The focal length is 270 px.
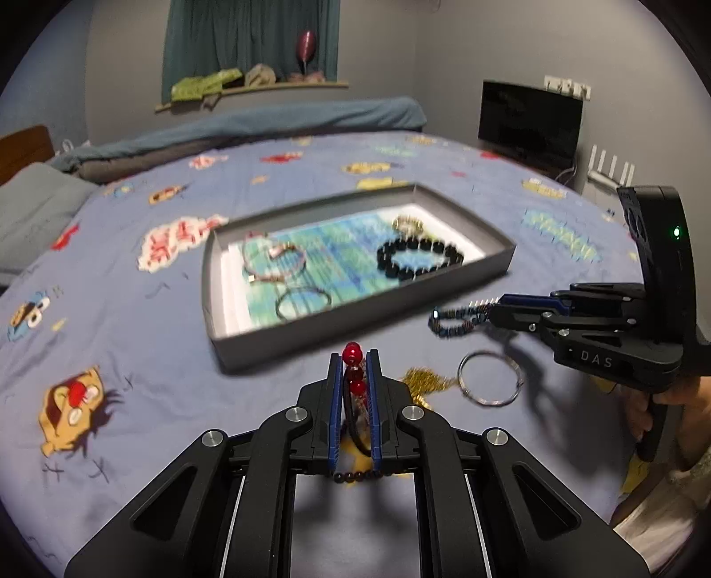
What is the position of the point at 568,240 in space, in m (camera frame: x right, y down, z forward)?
(0.344, -0.087, 0.339)

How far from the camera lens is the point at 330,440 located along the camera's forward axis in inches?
2.70

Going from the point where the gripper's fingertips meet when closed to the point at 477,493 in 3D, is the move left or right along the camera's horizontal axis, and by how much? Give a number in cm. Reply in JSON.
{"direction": "right", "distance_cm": 3.4}

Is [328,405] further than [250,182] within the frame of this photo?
No

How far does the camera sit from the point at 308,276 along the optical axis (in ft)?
0.86

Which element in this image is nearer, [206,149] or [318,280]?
[318,280]

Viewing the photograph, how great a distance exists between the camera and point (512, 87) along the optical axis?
42.27 inches

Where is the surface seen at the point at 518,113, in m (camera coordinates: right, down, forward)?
(0.949, -1.052, 1.128)

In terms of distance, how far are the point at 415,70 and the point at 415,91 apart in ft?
0.76

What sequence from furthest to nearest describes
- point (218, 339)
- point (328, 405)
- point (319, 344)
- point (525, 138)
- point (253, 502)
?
point (525, 138) → point (319, 344) → point (218, 339) → point (328, 405) → point (253, 502)

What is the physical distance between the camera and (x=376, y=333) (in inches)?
8.07

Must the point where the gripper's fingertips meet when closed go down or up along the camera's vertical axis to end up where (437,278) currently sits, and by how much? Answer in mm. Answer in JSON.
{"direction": "up", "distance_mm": 47}

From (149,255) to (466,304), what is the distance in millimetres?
398

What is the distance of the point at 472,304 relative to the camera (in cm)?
22.3

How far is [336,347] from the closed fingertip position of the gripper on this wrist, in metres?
0.07

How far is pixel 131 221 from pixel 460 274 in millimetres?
586

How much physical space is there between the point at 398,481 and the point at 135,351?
0.23 metres

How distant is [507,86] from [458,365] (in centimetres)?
180.1

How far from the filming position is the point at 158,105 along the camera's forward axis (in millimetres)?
1289

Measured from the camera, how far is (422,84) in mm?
1878

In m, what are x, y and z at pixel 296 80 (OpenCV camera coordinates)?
(-0.542, -1.939, 1.893)

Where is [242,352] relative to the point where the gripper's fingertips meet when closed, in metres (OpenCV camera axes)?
(-0.077, 0.005, 0.042)

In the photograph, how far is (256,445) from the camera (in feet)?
0.20

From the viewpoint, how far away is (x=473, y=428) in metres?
0.14

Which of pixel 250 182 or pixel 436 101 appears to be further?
pixel 436 101

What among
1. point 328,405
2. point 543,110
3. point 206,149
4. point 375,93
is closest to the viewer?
point 328,405

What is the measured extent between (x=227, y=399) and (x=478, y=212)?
0.41 meters
